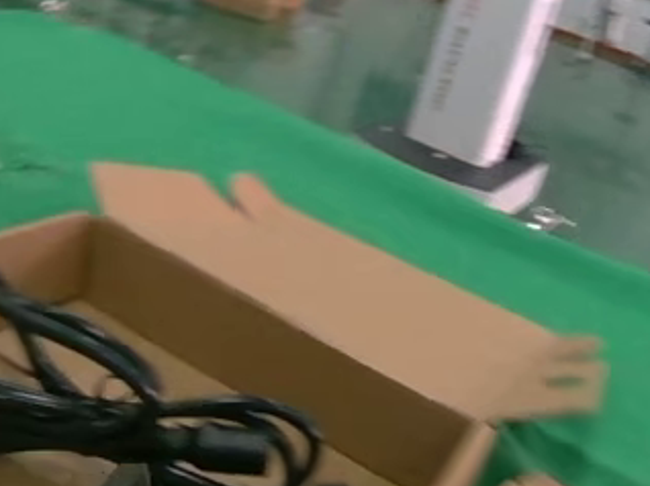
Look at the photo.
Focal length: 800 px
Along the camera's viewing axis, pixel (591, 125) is four hundred fifty-four centimetres out.
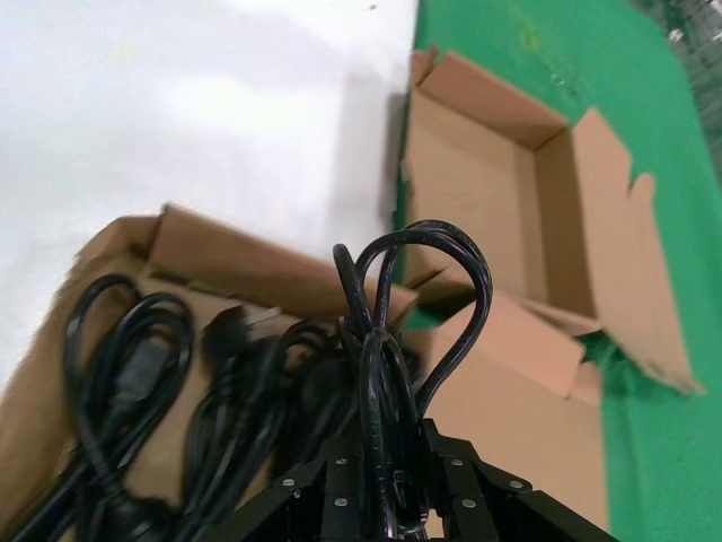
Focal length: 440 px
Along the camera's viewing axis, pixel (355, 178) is forty centimetres out.
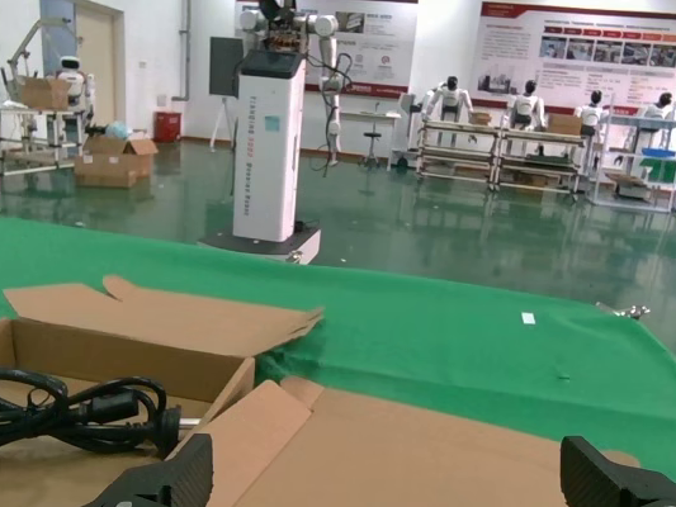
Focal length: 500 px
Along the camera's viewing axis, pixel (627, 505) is eleven centimetres out.
